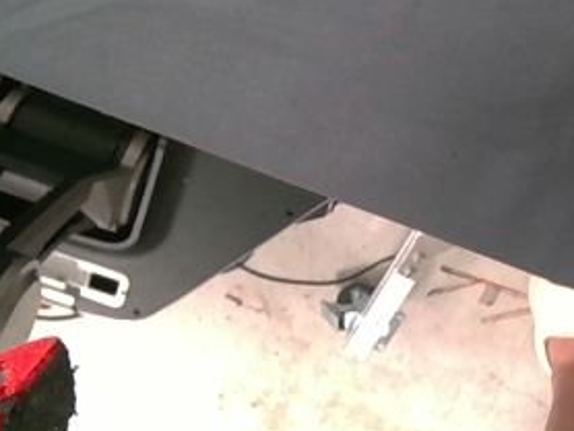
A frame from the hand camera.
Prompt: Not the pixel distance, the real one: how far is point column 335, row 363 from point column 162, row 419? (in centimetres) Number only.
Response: 33.8

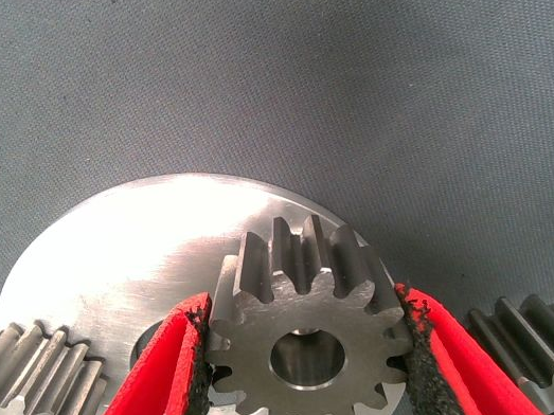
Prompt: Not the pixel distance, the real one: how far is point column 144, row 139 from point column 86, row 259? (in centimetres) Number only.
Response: 4.0

